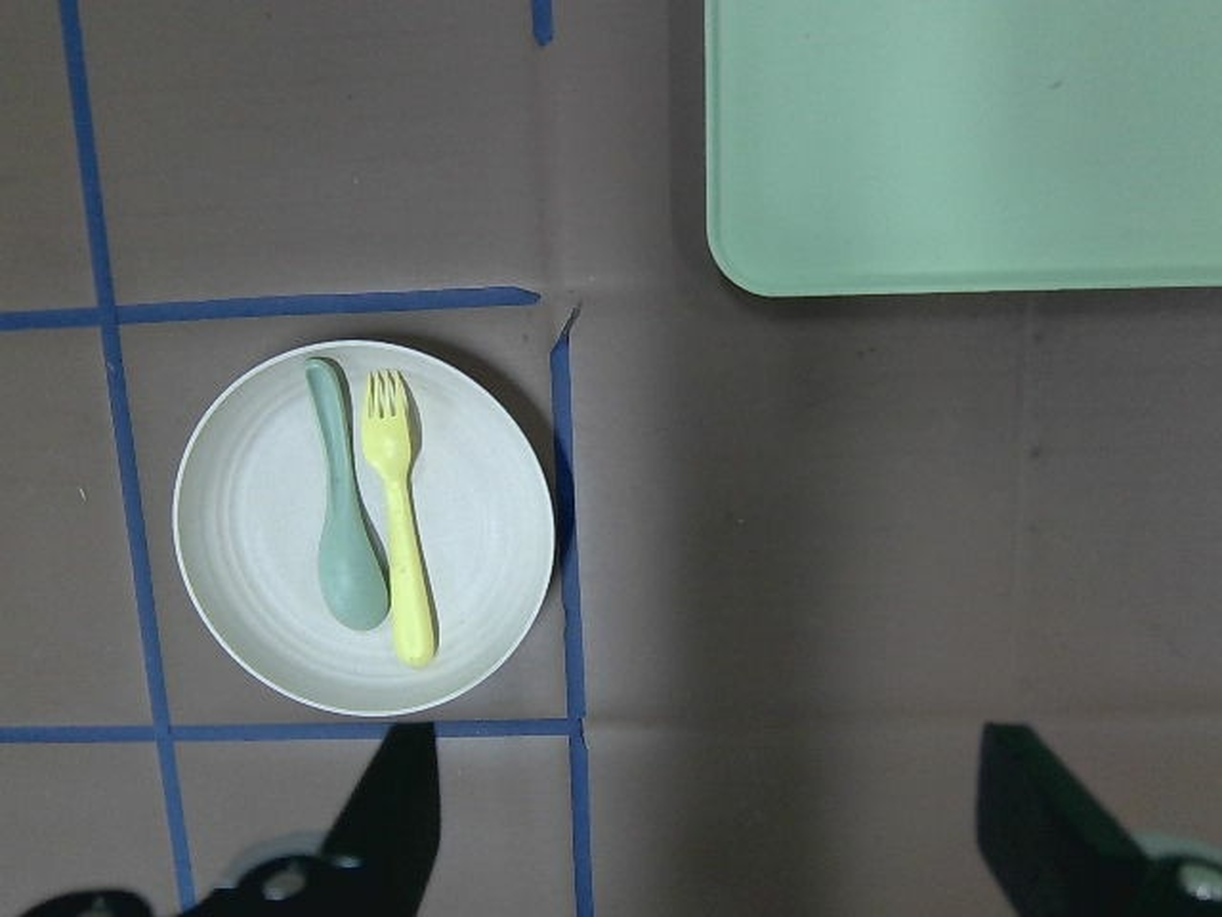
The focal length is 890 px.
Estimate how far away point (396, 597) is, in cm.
48.1
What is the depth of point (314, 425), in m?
0.48
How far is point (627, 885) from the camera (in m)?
0.52
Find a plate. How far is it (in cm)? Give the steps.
Location: (252, 472)
Endpoints: (174, 528), (552, 528)
Size in the image = 552 - 174 = 378 px
Actual size ≈ 20.2 cm
Depth = focal length × actual size / size in the image = 890 × 20.2 / 378 = 47.6 cm
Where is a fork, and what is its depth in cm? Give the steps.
Location: (388, 447)
Endpoints: (379, 371), (417, 664)
Size in the image = √((417 - 379)² + (664 - 371)²) = 295 px
Actual size ≈ 16.0 cm
Depth = focal length × actual size / size in the image = 890 × 16.0 / 295 = 48.3 cm
